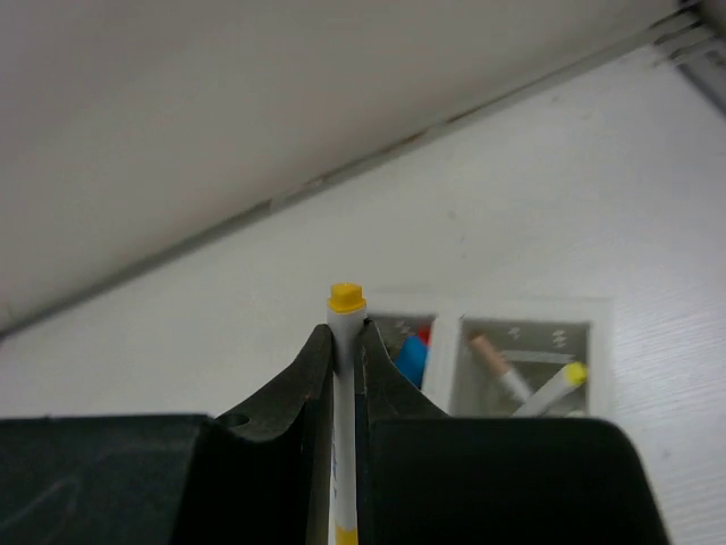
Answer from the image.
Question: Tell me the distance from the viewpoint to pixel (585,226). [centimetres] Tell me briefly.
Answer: Looking through the camera, pixel (585,226) is about 41.6 centimetres away.

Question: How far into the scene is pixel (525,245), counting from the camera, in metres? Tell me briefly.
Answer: The estimated depth of pixel (525,245) from the camera is 0.433 metres.

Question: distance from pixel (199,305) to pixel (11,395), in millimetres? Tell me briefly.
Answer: A straight line from pixel (199,305) to pixel (11,395) would be 356 millimetres long.

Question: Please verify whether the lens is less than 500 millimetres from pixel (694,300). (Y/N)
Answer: Y.

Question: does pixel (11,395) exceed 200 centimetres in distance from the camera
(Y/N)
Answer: N.

